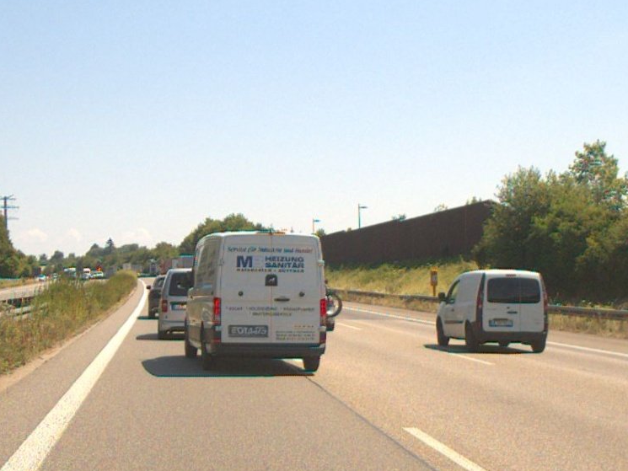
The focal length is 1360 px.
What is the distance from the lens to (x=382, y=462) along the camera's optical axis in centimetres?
1171

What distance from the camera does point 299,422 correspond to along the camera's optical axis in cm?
1496

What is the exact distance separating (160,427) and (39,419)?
1655 millimetres

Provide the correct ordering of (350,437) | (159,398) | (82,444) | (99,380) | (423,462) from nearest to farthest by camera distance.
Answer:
(423,462) → (82,444) → (350,437) → (159,398) → (99,380)

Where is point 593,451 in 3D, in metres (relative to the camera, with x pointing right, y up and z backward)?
(2.60, -1.93, -12.95)

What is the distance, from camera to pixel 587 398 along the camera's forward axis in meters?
18.7

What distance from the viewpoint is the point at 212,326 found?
73.0 feet

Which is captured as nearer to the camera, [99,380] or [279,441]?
[279,441]

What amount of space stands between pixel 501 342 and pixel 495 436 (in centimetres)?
1682

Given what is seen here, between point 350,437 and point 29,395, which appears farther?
point 29,395

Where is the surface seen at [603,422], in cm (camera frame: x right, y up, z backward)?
(326, -201, -1563)

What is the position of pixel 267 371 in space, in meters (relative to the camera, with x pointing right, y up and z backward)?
(-0.79, -2.22, -23.18)

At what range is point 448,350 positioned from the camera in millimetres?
31017

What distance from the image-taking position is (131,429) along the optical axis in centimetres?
1412

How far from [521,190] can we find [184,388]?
4873cm

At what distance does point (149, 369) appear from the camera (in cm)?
2368

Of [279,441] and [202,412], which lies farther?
[202,412]

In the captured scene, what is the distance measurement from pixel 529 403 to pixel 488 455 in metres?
5.80

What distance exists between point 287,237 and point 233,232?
0.84 meters

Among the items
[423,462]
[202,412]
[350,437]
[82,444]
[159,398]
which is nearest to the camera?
[423,462]

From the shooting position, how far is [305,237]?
2173cm

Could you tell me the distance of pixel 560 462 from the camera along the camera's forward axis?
1200 centimetres

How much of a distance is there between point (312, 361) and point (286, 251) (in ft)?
7.11
